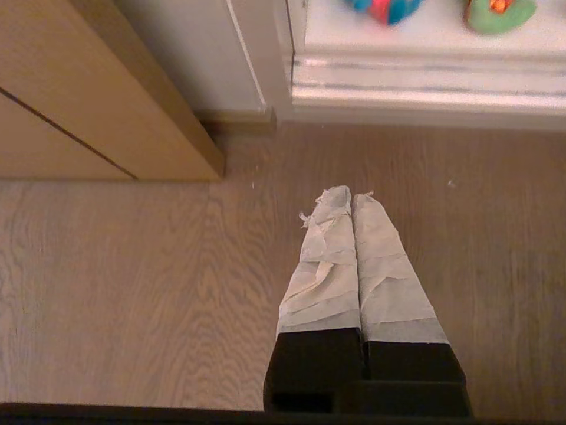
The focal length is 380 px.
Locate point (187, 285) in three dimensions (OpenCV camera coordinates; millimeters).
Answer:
(-170, 133, 701)

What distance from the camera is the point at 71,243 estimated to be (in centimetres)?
74.5

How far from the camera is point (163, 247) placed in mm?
724

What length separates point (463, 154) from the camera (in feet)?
2.292

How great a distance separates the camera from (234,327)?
674mm

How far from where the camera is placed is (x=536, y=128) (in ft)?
2.262

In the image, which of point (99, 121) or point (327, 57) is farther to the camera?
point (327, 57)

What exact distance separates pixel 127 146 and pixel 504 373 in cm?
69.0

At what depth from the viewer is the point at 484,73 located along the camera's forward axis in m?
0.657

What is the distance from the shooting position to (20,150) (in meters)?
0.597

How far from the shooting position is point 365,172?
0.713 metres

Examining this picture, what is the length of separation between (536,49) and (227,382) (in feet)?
2.591

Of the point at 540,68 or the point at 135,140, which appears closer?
the point at 135,140

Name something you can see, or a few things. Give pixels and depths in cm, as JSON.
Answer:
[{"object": "light wooden panel", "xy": [50, 88], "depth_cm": 41.3}, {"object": "wooden floor", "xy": [81, 284], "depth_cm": 72.5}]

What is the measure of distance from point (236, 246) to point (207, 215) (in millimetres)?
82

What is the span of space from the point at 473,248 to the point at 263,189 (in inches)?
15.60

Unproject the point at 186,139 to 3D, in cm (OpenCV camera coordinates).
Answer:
(-13.0, -9.9, 53.0)
